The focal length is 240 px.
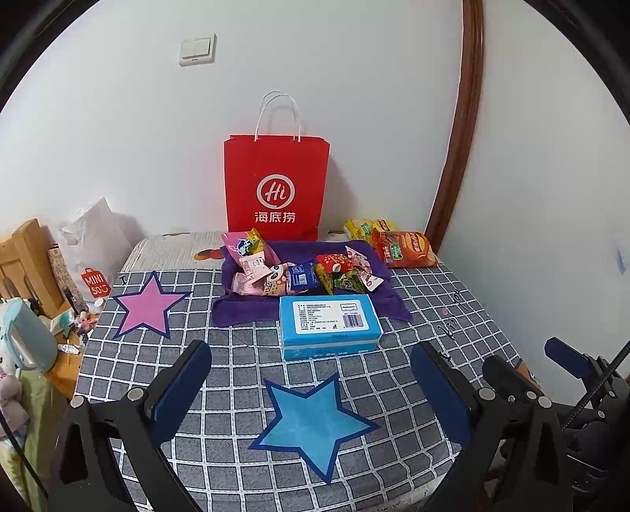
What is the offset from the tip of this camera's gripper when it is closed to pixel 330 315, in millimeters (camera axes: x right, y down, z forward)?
(30, 31, 245)

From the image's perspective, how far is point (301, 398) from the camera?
31.7cm

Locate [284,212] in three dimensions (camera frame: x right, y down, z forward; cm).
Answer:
(-6.2, -14.3, 55.3)

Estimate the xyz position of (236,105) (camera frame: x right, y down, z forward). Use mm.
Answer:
(-180, -409, 465)

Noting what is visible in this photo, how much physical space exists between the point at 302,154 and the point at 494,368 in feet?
1.626

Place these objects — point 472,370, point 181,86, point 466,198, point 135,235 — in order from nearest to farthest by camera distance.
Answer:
point 472,370
point 181,86
point 135,235
point 466,198

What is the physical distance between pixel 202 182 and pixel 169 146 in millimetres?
141

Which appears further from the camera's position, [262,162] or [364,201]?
[364,201]

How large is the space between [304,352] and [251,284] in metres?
0.178

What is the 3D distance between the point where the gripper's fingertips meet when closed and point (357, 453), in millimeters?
246

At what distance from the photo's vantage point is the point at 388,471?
22.7 centimetres

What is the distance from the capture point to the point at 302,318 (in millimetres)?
365

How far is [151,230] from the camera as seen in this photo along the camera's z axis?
601mm

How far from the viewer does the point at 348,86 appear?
1.598ft

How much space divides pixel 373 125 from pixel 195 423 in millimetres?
767

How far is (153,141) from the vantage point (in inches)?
17.95

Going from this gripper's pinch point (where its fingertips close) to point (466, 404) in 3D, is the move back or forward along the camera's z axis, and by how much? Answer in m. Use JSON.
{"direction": "back", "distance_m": 0.070}

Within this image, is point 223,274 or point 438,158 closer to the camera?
point 223,274

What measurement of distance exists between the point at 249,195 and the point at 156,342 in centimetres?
36.0

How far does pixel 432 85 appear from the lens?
0.501 m

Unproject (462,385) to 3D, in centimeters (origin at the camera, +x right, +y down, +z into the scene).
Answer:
(5.6, 4.2, 7.0)

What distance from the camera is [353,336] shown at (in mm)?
357

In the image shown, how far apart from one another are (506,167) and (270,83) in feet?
2.243

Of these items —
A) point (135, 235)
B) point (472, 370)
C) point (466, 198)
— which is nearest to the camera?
point (472, 370)

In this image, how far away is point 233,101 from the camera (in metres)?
0.456

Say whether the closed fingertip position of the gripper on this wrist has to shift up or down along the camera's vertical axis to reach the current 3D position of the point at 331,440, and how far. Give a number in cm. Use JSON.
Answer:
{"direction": "down", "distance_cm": 18.6}
